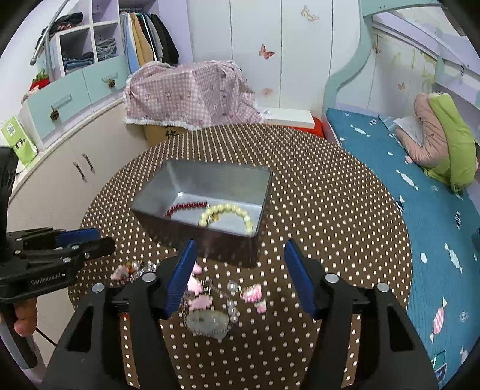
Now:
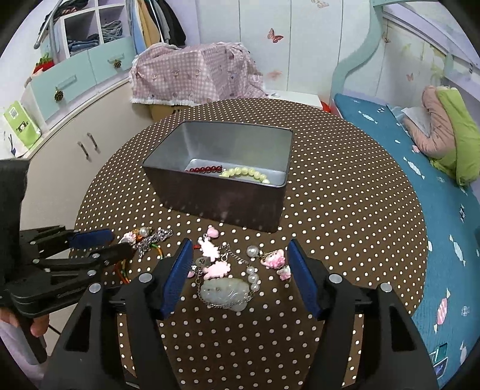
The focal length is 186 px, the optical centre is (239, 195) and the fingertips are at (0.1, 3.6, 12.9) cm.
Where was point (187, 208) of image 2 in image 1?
[173, 244]
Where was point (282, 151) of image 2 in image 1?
[262, 188]
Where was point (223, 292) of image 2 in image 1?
[206, 322]
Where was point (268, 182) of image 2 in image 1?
[247, 222]
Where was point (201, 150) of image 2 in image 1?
[187, 184]
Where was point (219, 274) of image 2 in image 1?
[202, 306]
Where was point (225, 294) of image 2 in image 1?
[207, 324]
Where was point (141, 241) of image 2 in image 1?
[133, 274]
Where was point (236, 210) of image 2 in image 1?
[218, 248]
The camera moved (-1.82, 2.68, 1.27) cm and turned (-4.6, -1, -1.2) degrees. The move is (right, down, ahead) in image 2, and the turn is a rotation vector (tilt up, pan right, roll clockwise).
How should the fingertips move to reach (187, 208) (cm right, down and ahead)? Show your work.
In image 1: (173, 244)
Lens distortion: too large to triangulate
Estimated depth ~ 20.0 cm
Right of the camera ~ -5.8 cm
Down from the camera ~ 1.5 cm
Offset = (right, down, depth) - fingertips = (-5.8, 1.5, 20.0) - (0.1, 3.6, 12.9) = (-5.9, -2.1, 7.1) cm
Between the fingers? no
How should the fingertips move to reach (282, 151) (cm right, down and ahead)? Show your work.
In image 1: (262, 188)
Lens distortion: too large to triangulate
Estimated depth ~ 21.6 cm
Right of the camera ~ 5.1 cm
Down from the camera ~ -5.3 cm
Offset = (right, down, depth) - fingertips = (5.1, -5.3, 21.6) - (0.1, 3.6, 12.9) = (5.0, -8.9, 8.7) cm
Between the fingers? no
